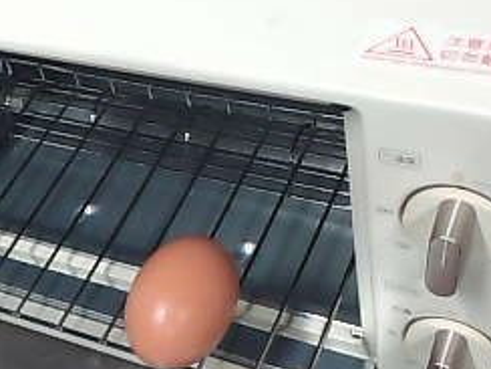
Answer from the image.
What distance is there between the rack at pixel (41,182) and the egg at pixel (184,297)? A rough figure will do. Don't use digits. eight inches
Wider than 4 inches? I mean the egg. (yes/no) no
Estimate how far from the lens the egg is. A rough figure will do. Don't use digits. fifteen inches
